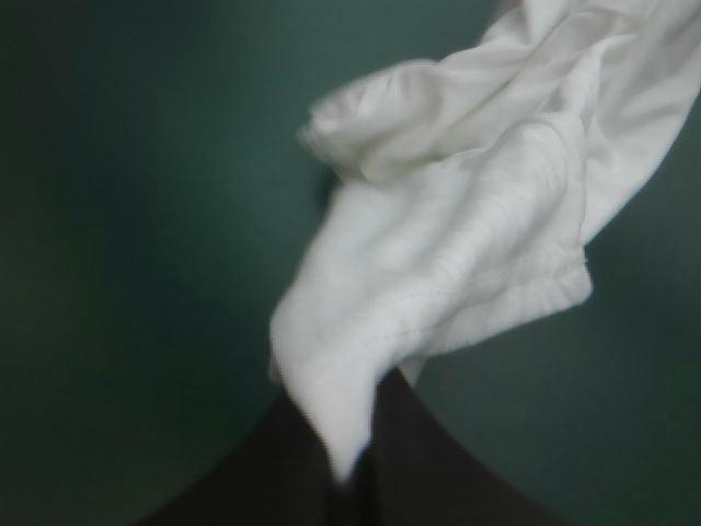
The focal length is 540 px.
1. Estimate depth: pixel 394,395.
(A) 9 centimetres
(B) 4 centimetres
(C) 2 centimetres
(A)
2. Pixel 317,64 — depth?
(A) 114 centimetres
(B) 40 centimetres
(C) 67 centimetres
(B)
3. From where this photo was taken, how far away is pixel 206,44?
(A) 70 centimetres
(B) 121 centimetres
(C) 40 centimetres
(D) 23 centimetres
(C)
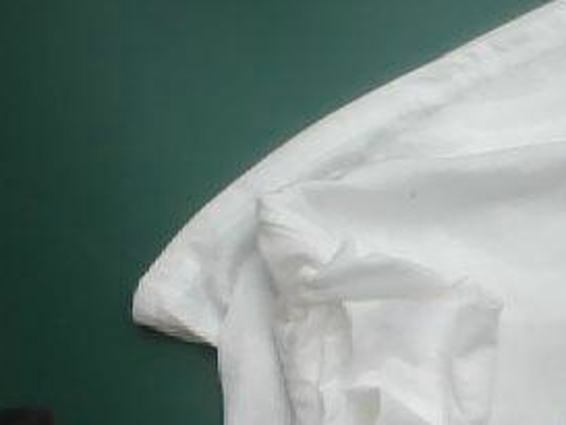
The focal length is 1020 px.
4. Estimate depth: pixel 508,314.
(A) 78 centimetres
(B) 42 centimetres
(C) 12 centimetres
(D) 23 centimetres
(B)
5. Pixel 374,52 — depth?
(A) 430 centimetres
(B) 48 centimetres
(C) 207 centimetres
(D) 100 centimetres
(B)
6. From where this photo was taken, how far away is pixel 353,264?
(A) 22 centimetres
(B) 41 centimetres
(B)
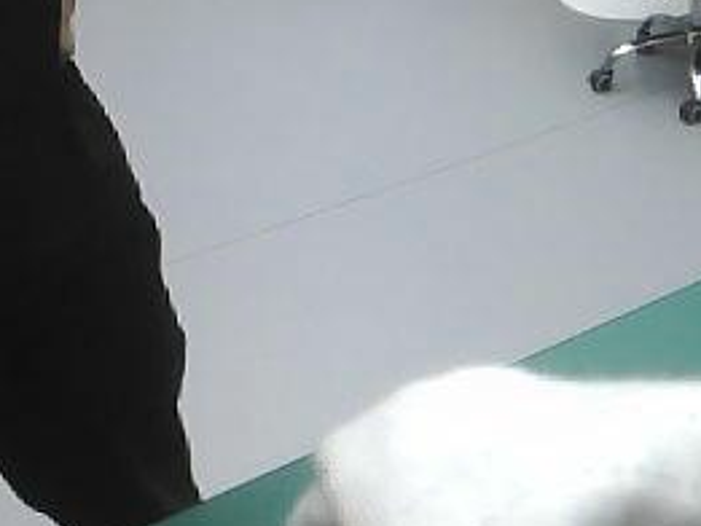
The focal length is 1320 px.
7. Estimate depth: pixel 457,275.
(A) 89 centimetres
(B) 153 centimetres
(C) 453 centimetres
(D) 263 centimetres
(D)
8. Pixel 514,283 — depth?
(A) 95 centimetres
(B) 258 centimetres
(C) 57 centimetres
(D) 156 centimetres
(B)
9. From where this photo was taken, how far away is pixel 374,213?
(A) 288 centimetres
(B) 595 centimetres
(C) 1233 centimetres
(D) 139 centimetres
(A)
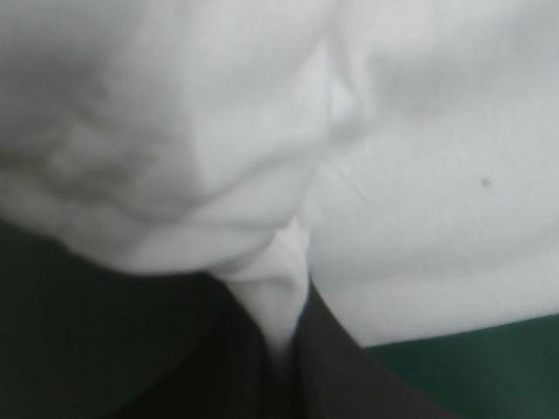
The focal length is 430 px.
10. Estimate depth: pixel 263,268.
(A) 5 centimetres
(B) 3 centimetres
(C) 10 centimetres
(C)
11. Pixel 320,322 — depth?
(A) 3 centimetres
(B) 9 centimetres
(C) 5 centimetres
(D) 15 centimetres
(B)
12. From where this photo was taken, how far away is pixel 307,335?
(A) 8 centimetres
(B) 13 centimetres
(A)
